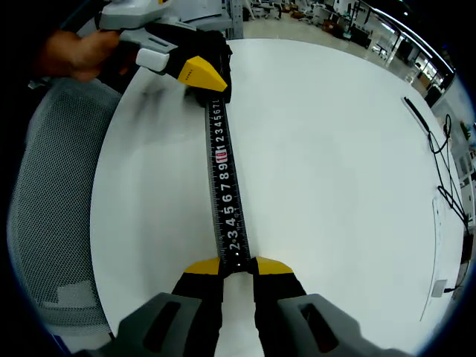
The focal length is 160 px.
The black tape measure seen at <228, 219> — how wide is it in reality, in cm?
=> approximately 2.2 cm
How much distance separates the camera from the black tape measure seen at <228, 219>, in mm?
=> approximately 115 mm
